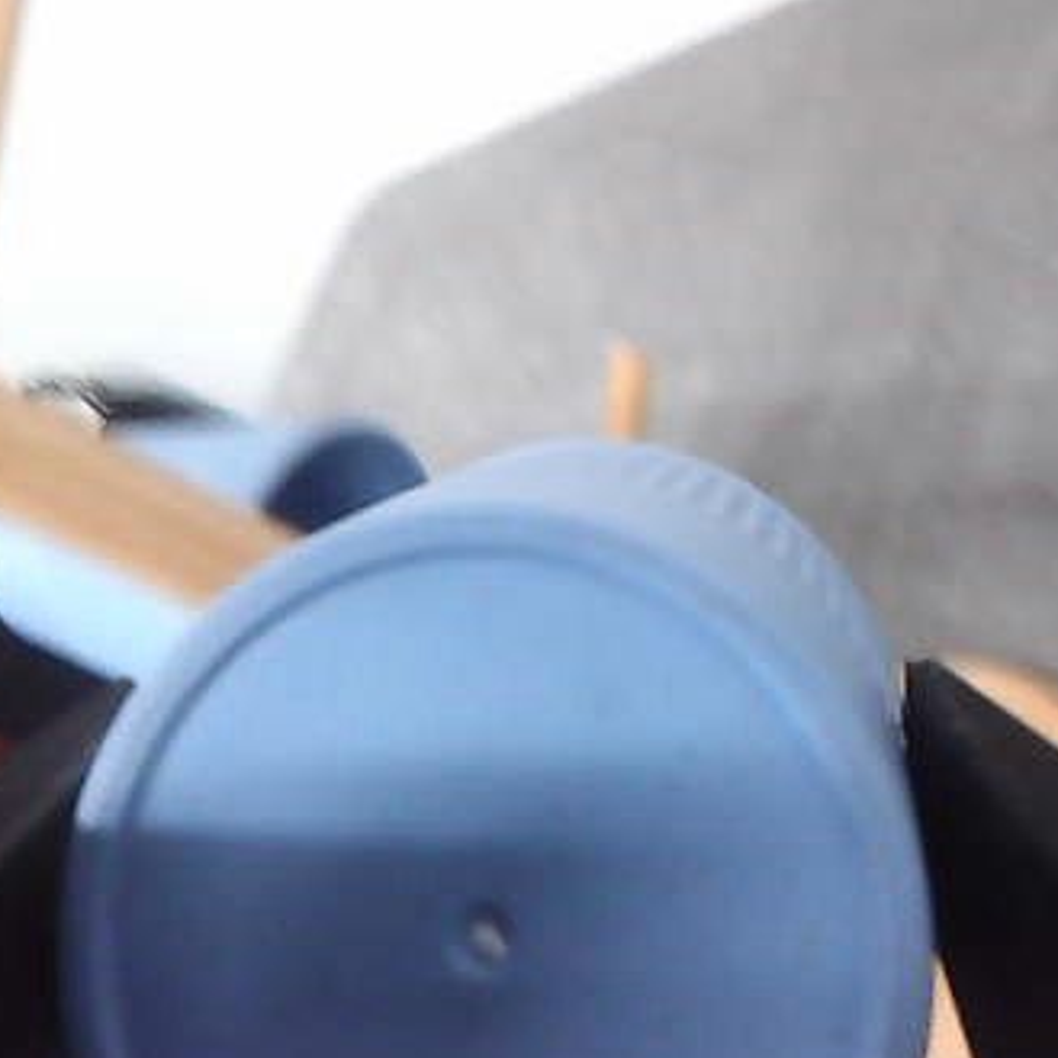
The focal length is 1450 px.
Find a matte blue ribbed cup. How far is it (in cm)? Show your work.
Location: (496, 831)
Edge pixels: (85, 795), (905, 795)
Size in pixels = 905 - 85 = 820 px
Real size ~ 5.3 cm
Depth = focal length * real size / size in pixels = 1450 * 5.3 / 820 = 9.4 cm
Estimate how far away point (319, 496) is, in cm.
37.5
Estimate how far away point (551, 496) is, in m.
0.098
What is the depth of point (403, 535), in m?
0.095
